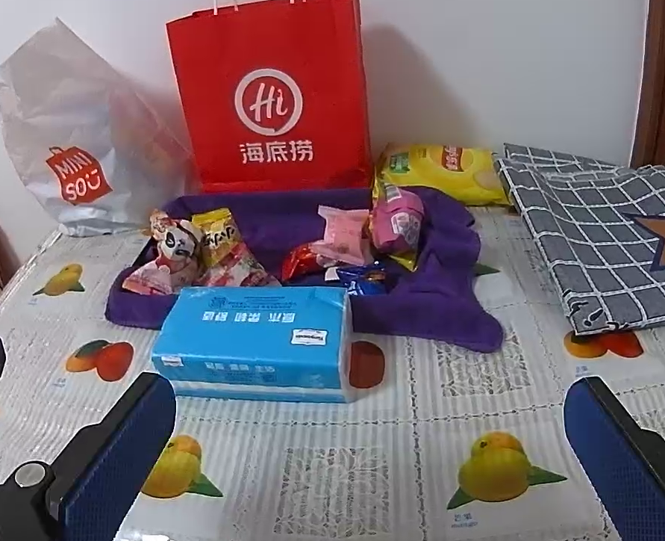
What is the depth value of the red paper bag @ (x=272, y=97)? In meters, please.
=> Depth: 0.510 m.
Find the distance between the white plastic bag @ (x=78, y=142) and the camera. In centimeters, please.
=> Roughly 50.5 cm.
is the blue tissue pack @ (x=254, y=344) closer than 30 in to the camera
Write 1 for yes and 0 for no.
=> 1
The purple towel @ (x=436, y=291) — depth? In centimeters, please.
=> Depth: 39.7 cm.
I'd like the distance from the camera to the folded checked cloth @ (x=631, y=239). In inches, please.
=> I'd say 17.9 in.
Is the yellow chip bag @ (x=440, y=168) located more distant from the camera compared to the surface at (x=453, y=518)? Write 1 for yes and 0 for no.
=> 1
